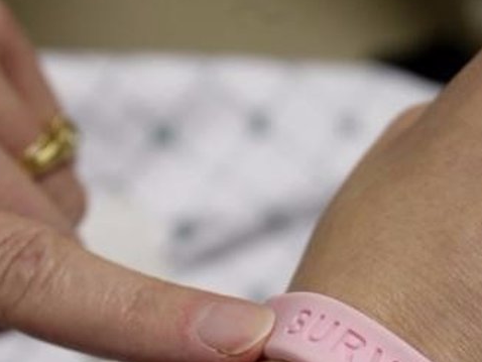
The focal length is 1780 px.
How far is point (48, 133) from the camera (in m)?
0.422
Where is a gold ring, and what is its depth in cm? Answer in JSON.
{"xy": [51, 147], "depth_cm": 41.8}
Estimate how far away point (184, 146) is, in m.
0.488
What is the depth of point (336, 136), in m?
0.499
